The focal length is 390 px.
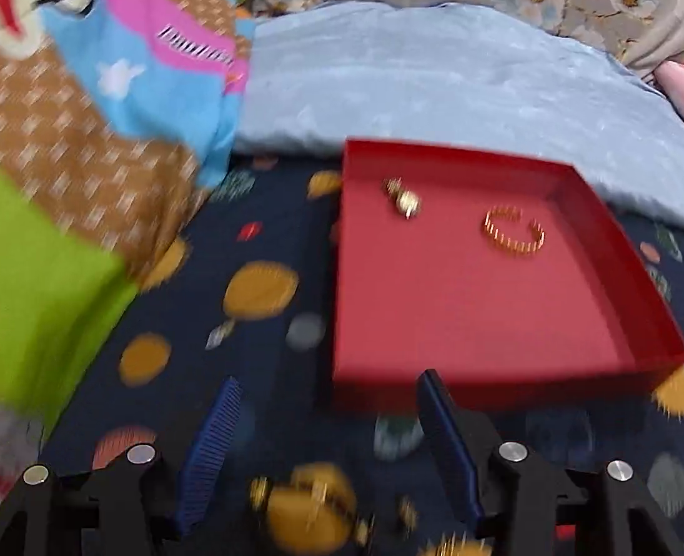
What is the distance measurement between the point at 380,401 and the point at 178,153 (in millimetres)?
265

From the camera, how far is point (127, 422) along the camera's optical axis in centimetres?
19.1

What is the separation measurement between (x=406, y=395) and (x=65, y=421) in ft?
0.687

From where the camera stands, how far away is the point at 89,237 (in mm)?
233

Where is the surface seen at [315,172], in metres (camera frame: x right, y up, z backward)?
(-0.027, 0.106, -0.377)

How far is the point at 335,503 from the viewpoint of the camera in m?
0.171

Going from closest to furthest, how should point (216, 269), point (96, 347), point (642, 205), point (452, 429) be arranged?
1. point (452, 429)
2. point (96, 347)
3. point (216, 269)
4. point (642, 205)

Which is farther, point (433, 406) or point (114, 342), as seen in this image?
point (114, 342)

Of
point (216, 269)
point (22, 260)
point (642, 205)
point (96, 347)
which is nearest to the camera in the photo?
point (22, 260)

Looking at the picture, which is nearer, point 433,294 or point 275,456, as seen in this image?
point 275,456

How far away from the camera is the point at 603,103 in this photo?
1.919 feet

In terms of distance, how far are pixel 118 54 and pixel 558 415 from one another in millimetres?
523

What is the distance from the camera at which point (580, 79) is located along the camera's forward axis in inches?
26.95

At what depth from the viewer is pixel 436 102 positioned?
0.437m

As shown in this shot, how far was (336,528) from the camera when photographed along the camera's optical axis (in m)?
0.162

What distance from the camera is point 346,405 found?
0.643 ft

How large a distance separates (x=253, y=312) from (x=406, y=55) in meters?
0.558

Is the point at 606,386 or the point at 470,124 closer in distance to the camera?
the point at 606,386

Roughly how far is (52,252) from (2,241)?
0.126ft

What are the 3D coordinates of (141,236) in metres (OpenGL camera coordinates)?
(-0.158, 0.033, -0.273)

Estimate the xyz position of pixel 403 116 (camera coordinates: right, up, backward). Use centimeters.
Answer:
(7.0, 18.0, -39.9)

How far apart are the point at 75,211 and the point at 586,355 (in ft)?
1.283

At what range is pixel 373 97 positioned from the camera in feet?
1.406
